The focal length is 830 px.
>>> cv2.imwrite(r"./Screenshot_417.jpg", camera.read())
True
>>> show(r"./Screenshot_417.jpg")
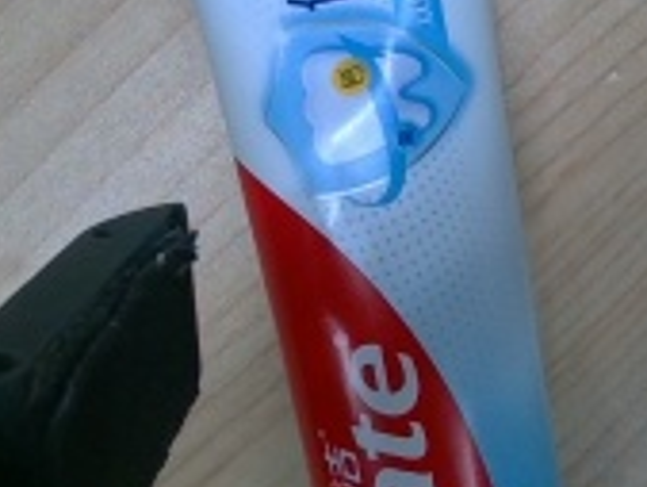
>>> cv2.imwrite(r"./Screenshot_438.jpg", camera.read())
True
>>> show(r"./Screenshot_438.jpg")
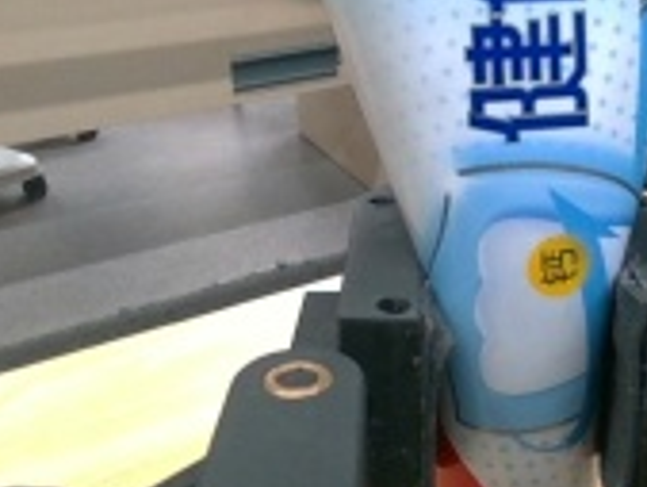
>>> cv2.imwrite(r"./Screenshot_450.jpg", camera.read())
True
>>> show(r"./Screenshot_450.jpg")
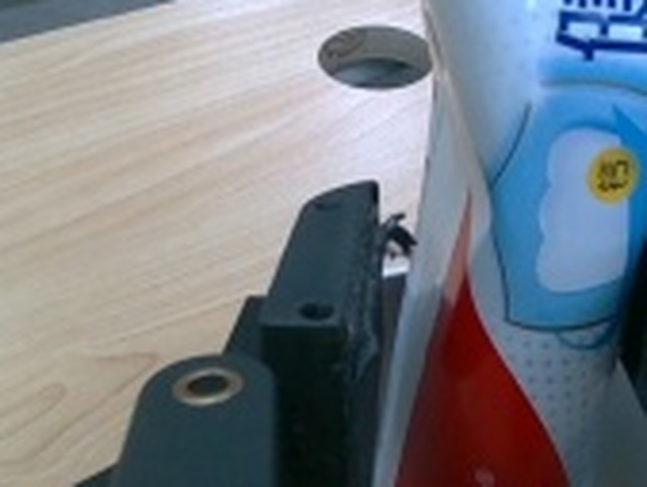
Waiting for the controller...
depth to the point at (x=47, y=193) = 296 millimetres.
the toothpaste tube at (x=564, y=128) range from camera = 79 millimetres.
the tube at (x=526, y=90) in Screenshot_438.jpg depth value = 78 millimetres.
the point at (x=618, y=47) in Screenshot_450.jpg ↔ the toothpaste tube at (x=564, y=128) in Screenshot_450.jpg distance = 9 millimetres.
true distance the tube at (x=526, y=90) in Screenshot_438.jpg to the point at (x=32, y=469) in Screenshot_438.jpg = 329 millimetres.
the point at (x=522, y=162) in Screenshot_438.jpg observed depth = 80 millimetres.
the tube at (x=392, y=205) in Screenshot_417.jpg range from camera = 123 millimetres.
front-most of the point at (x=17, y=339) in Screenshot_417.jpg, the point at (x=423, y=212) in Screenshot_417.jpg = The point at (x=17, y=339) in Screenshot_417.jpg.
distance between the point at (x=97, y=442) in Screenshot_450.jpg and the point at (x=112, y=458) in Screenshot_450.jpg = 7 millimetres.
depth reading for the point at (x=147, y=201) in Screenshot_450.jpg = 292 millimetres.
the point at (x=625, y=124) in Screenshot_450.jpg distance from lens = 79 millimetres.
